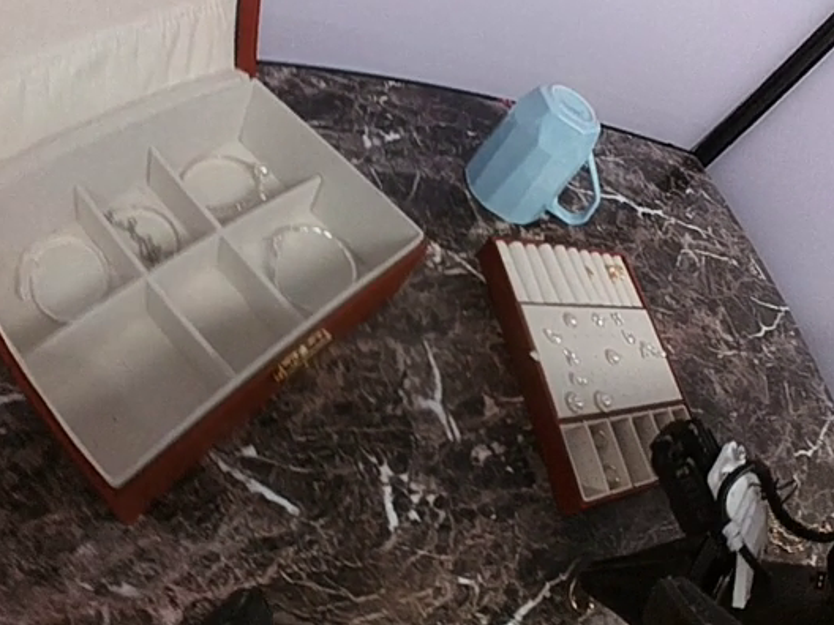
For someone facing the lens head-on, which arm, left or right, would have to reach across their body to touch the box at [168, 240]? Left
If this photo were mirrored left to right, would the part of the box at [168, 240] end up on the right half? Yes
